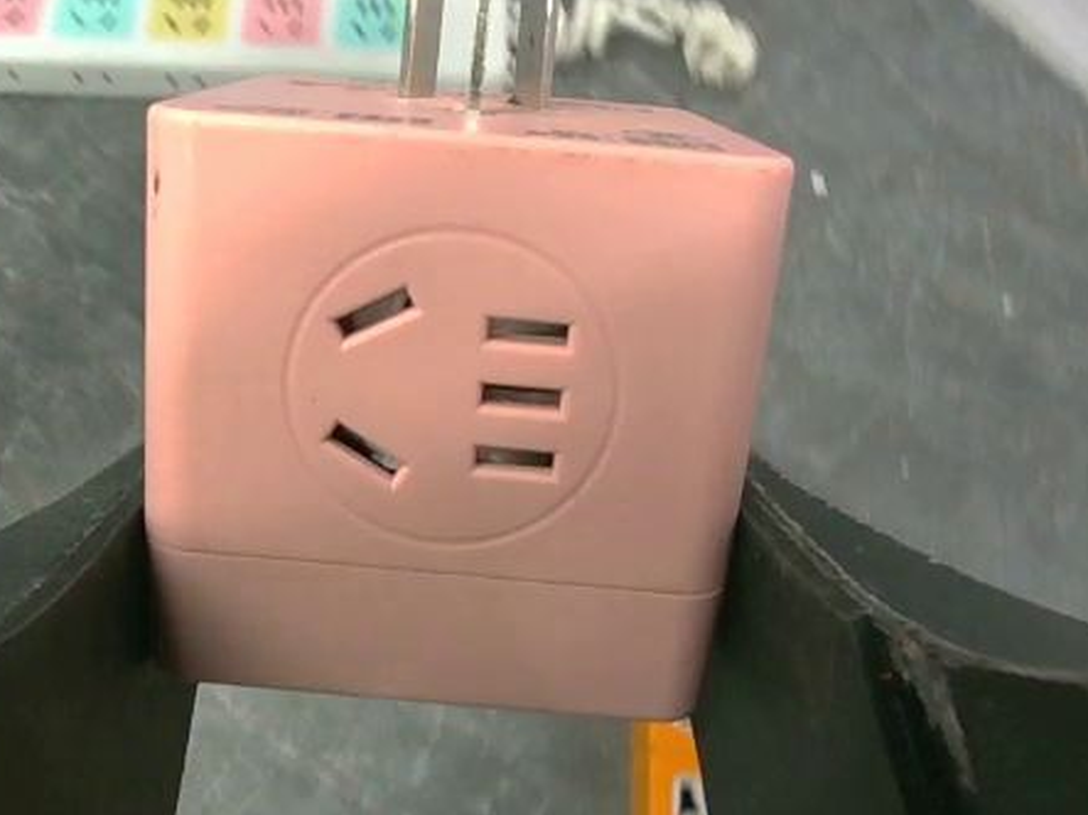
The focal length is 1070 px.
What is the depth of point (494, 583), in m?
0.10
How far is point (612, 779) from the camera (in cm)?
38.0
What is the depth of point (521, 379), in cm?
9.8
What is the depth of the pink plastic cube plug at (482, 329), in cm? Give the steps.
True size ~ 5.7 cm
Endpoints: (147, 301), (764, 353)
Apparent size = sqrt((764 - 147)**2 + (353 - 301)**2) = 619 px
Depth = focal length * true size / apparent size = 1070 * 5.7 / 619 = 9.9 cm
